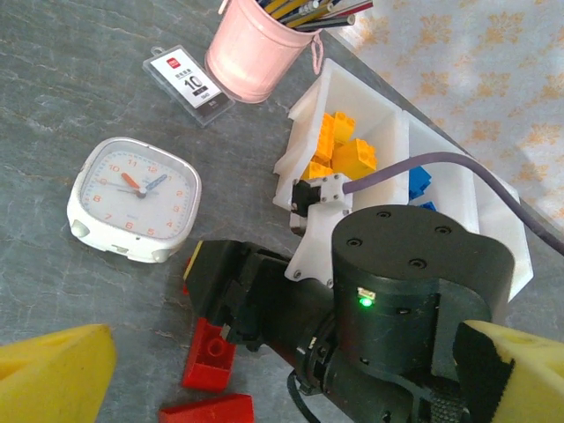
Measured in 3D, the distance from the spot at pixel (212, 407) to the spot at pixel (214, 156) is 234mm.
Relative to the camera, the spot at pixel (275, 291) sits at a depth of 221mm.
As for the spot at pixel (341, 40) and the spot at pixel (214, 156), the farther away is the spot at pixel (341, 40).
From the viewpoint of this photo, the spot at pixel (519, 117) is 611mm away.
